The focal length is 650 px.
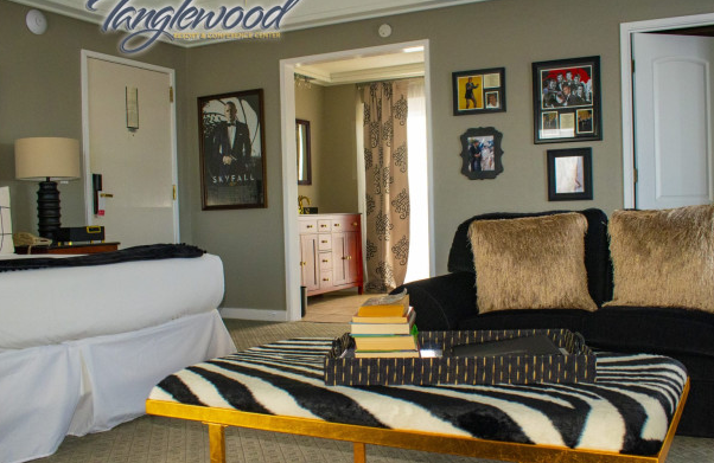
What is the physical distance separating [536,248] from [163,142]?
397cm

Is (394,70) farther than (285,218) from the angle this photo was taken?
Yes

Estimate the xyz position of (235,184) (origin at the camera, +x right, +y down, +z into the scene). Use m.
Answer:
(-1.08, -0.42, 5.88)

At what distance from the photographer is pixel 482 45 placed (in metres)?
4.80

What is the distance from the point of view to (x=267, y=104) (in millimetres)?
5672

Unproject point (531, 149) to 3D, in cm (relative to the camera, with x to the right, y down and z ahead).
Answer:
(126, -59, 463)

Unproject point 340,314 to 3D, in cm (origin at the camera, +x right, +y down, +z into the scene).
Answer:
(-14, 75, 589)

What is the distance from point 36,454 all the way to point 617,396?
6.78ft

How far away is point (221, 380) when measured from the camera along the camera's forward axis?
1.57 meters

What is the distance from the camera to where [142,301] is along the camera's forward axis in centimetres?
282

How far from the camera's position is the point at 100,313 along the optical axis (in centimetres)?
264

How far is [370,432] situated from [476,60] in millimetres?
3939

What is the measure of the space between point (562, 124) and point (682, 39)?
0.95 m

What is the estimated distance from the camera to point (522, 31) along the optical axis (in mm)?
4662

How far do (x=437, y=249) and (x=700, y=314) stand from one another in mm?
2643

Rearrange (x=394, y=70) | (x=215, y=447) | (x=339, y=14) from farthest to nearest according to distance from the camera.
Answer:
1. (x=394, y=70)
2. (x=339, y=14)
3. (x=215, y=447)

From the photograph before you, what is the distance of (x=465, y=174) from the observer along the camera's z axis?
15.9 feet

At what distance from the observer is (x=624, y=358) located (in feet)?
5.35

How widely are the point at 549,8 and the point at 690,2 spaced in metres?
0.92

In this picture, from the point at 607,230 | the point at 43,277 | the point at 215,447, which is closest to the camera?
the point at 215,447

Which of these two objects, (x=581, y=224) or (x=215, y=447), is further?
(x=581, y=224)

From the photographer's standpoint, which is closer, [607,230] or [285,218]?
[607,230]

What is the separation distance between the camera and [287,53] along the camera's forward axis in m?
5.57
